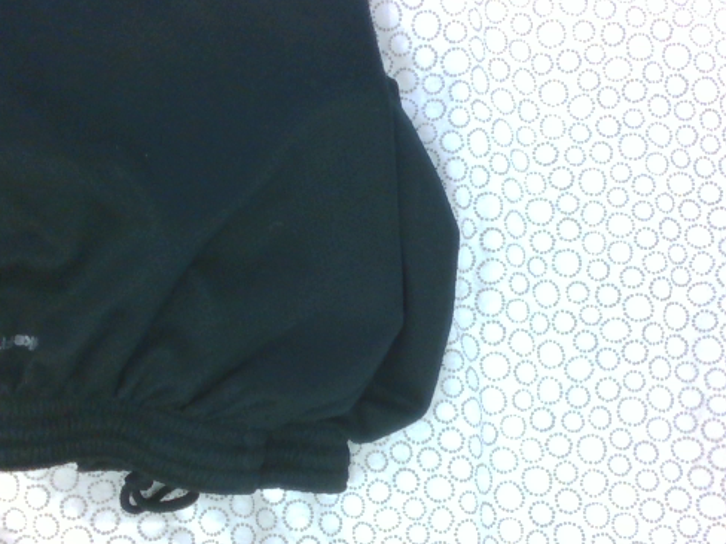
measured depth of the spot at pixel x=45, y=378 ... 13.3 in
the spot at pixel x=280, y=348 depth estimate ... 14.0 in
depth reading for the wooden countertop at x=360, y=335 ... wooden countertop not found
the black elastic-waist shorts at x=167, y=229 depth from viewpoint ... 13.6 in
